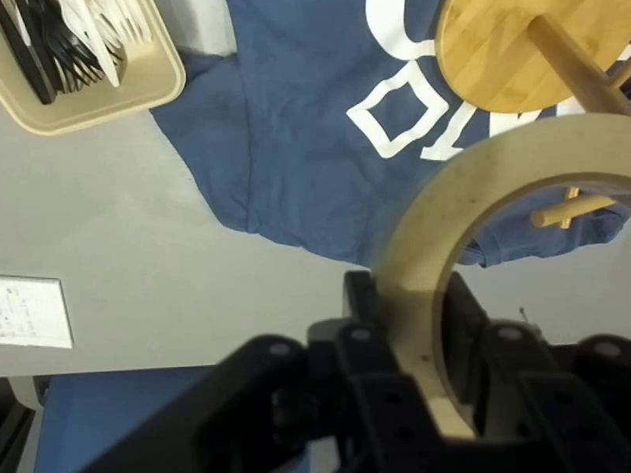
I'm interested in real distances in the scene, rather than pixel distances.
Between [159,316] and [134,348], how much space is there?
0.085m

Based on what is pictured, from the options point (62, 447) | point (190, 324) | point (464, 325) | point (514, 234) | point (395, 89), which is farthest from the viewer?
point (62, 447)

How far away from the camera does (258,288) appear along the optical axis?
2.336 ft

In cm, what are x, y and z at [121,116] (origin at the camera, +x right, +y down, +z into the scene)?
(-16.6, -10.2, 48.3)

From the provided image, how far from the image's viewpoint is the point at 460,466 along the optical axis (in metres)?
0.086

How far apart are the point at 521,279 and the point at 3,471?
2067 mm

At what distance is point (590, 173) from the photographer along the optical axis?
143mm

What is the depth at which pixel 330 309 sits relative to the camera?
743 millimetres

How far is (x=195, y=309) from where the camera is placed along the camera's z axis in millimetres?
737

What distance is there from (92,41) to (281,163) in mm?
208

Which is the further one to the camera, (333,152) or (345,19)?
(333,152)

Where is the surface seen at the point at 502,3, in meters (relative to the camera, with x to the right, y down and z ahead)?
(0.149, -0.186, 0.464)

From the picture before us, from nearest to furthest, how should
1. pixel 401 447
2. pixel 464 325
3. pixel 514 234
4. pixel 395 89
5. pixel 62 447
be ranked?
pixel 401 447 → pixel 464 325 → pixel 395 89 → pixel 514 234 → pixel 62 447

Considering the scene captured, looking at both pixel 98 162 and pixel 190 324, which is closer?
pixel 98 162

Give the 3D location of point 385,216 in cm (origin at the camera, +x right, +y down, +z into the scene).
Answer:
(7.5, -2.2, 62.9)

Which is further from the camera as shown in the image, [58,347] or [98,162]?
[58,347]

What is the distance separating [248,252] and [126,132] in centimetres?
20.0

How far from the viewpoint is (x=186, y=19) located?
1.527 ft

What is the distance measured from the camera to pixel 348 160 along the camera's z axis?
0.574 metres

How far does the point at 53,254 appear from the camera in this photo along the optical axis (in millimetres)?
651

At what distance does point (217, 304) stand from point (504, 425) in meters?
0.642

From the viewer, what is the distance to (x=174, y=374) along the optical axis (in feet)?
3.465

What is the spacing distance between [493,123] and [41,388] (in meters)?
0.891
